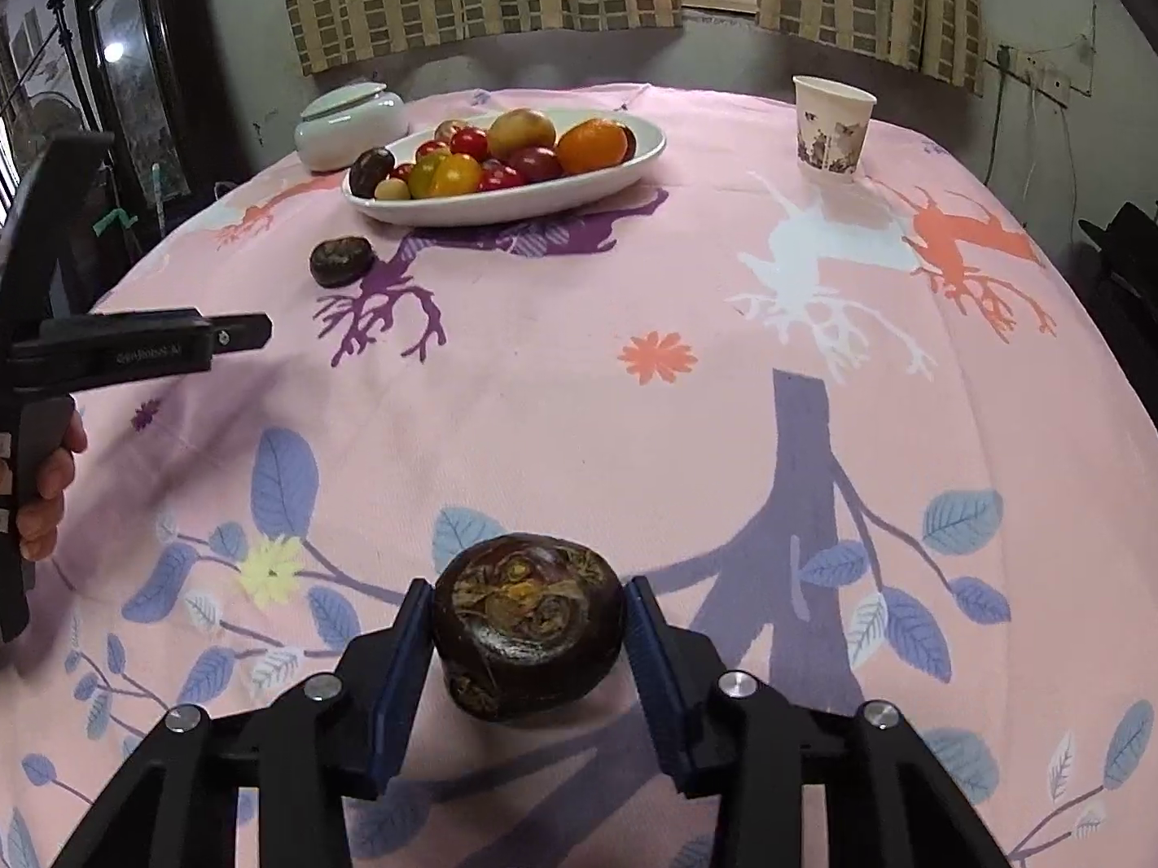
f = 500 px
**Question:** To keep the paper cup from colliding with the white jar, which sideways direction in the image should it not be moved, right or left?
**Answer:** left

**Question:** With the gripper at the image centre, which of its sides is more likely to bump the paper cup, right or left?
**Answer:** right

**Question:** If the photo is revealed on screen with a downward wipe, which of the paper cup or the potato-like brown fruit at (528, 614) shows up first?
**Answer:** the paper cup

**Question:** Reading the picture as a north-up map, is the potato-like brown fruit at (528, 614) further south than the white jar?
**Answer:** yes

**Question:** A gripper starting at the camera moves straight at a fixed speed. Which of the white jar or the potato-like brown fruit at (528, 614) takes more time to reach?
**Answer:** the white jar

